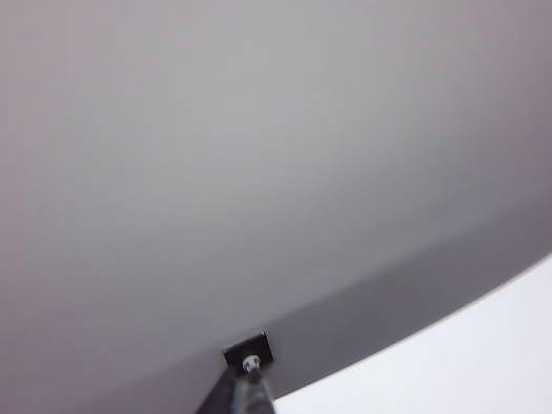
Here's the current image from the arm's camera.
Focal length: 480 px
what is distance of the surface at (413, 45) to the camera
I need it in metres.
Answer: 0.771
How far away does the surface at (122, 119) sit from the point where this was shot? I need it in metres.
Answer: 0.664
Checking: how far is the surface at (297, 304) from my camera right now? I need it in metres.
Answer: 0.920
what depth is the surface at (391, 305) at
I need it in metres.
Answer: 1.031
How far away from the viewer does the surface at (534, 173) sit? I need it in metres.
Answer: 1.005
